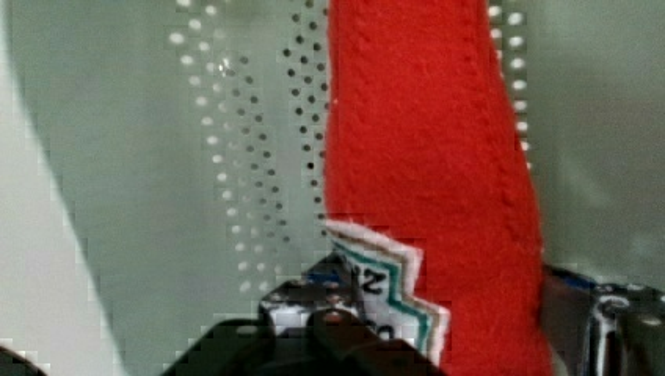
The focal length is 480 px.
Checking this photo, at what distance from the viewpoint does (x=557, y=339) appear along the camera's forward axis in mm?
139

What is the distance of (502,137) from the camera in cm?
15.4

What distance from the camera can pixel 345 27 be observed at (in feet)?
0.505

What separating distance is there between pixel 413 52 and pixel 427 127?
2.4 centimetres

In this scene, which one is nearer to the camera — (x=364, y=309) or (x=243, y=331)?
(x=243, y=331)

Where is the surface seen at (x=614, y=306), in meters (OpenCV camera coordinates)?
(0.067, 0.030, 0.118)

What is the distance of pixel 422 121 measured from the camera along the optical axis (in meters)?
0.152

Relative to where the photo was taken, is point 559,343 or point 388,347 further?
point 559,343

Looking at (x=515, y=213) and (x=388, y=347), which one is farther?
(x=515, y=213)

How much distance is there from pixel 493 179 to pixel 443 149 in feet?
0.061

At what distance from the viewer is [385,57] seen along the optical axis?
153 mm

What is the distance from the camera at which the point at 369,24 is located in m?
0.153

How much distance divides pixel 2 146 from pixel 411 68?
0.166 metres

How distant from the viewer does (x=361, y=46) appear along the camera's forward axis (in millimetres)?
153

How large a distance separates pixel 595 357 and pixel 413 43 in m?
0.101

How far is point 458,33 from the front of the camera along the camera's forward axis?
0.501ft

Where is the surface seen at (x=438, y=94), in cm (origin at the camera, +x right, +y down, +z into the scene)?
(3.1, -2.8, 15.3)
